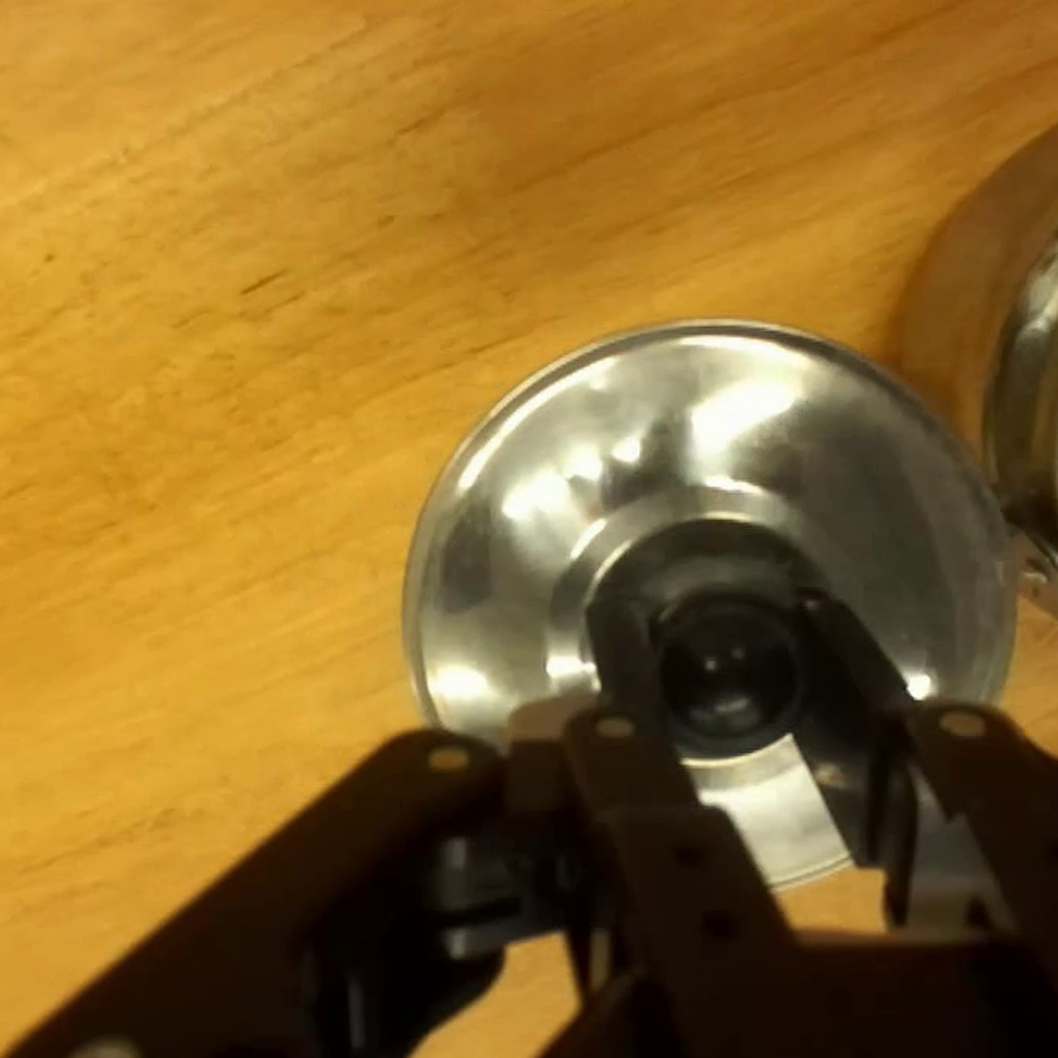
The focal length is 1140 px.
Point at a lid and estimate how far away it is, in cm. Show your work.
Position in the image: (704, 427)
Opposite edges: (412, 547), (992, 499)
Size in the image = sqrt((992 - 412)^2 + (547 - 499)^2) = 582 px
Real size ≈ 9.2 cm
Depth = focal length * real size / size in the image = 1140 * 9.2 / 582 = 18.0 cm
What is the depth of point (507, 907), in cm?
11.9
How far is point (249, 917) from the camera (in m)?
0.094
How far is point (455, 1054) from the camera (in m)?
0.347
